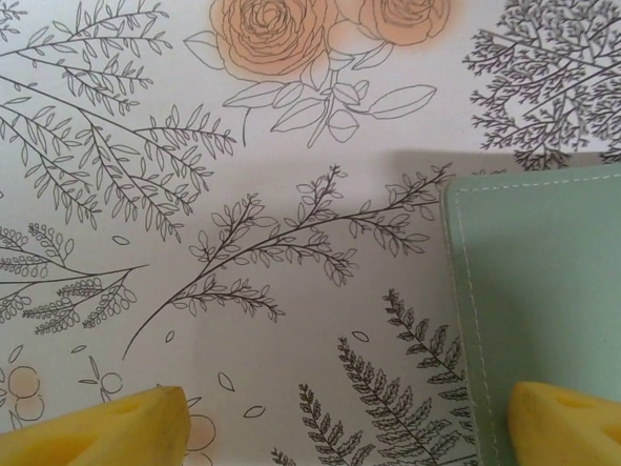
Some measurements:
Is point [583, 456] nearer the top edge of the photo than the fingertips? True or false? false
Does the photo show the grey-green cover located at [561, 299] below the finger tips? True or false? false
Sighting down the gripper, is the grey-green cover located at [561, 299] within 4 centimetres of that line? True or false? false
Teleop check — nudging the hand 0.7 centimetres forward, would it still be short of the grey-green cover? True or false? true
